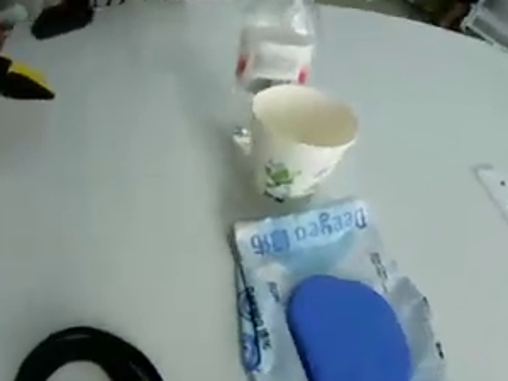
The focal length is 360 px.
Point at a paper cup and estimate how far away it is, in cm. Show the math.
Pixel: (303, 131)
Edges: (251, 143), (353, 143)
Size in pixels = 353 - 251 = 102 px
True size ≈ 6.8 cm
Depth = focal length * true size / size in pixels = 360 * 6.8 / 102 = 24.0 cm
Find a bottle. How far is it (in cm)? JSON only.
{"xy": [280, 22], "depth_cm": 21.1}
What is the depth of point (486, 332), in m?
0.25
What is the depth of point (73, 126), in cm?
29.7
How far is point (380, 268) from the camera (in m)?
0.25
